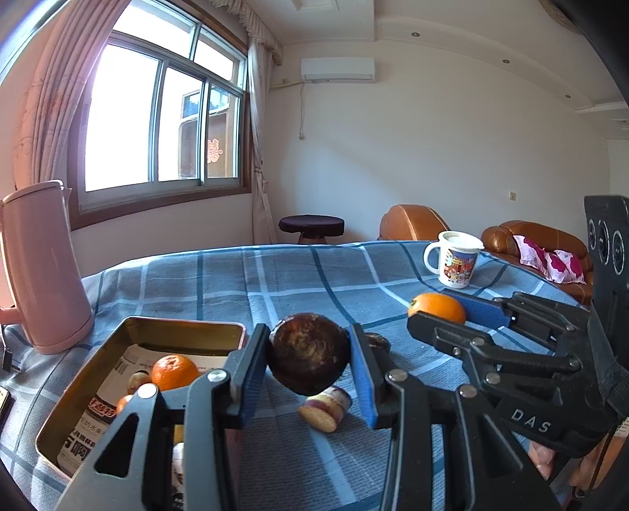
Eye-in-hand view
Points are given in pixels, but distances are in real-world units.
The distance from the spot at column 425, row 133 to the spot at column 364, row 328 is 249.7 centimeters.
The distance from the spot at column 423, row 329 to the spot at column 417, row 163 is 251.2 centimeters.
The distance from the spot at column 220, row 403 to the spot at column 170, row 331 is 20.1 centimeters.
The camera is separated from the spot at column 417, row 163 by 210.8 centimeters.
